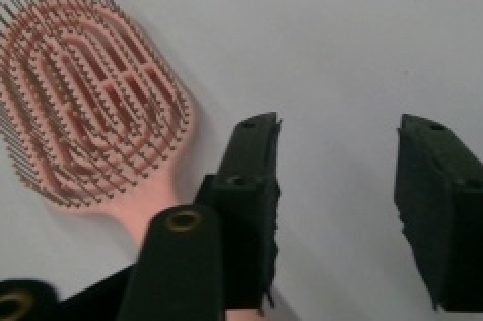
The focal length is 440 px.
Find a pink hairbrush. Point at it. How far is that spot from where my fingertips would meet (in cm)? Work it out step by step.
Where the fingertips would meet: at (328, 141), depth: about 11.2 cm
Pink hairbrush: at (86, 92), depth: about 19.6 cm
Ahead = object depth - fingertip depth = 19.6 - 11.2 = 8.4 cm
Right of the fingertips: about -10.1 cm
Down from the fingertips: about -1.7 cm
Distance = sqrt(ahead^2 + right^2 + down^2) = sqrt(8.4^2 + (-10.1)^2 + (-1.7)^2) = 13.2 cm
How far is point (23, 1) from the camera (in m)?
0.24
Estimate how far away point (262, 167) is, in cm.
8.2
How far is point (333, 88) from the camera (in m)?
0.20
